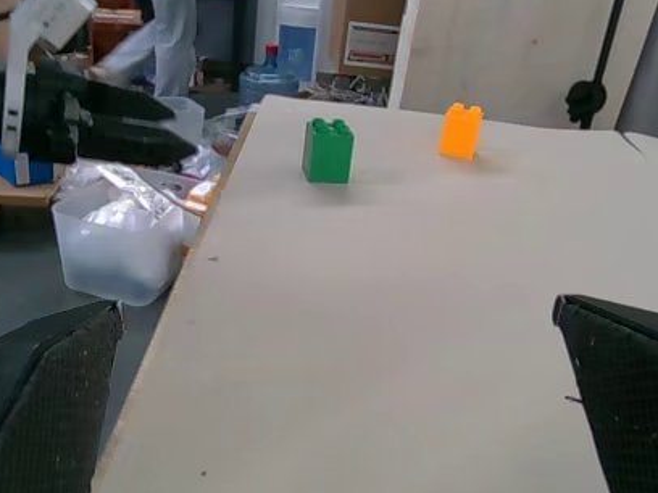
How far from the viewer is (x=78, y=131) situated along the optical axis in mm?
383

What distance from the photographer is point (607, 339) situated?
3.56 inches

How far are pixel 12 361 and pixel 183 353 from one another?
214 mm

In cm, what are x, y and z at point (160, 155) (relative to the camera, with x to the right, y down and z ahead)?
(-11.1, -6.0, 42.0)

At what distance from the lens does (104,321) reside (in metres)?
0.095

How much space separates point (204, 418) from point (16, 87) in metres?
0.239

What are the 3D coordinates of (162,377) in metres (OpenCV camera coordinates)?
(-0.070, 0.055, 0.265)

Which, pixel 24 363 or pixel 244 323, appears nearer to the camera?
pixel 24 363

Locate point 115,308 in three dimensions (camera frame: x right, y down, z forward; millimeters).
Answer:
(-35, 10, 104)

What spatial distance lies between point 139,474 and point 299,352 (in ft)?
0.310

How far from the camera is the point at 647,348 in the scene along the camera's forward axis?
80 mm

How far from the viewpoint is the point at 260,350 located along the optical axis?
0.289 meters

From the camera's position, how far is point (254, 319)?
0.311 meters

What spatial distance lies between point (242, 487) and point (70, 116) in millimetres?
258

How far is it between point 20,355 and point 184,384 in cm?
19.6

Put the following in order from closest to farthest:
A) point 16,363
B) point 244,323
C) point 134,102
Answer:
point 16,363 < point 244,323 < point 134,102

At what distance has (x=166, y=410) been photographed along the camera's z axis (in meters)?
0.248

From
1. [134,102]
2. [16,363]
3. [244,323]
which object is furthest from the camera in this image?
[134,102]

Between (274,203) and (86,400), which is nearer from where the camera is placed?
(86,400)

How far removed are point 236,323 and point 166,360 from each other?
0.042 meters

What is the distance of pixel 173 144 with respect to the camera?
1.392 ft

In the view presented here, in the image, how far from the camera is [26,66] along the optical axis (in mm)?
369
